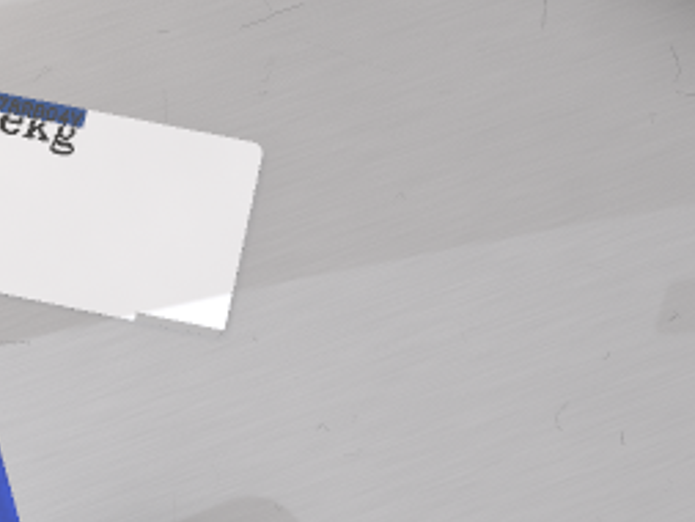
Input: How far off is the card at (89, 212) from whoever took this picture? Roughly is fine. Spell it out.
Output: Twenty-nine centimetres.
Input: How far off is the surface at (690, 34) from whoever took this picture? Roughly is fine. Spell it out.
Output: Thirty centimetres.
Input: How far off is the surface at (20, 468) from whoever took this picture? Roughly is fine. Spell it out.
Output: Twenty-seven centimetres.
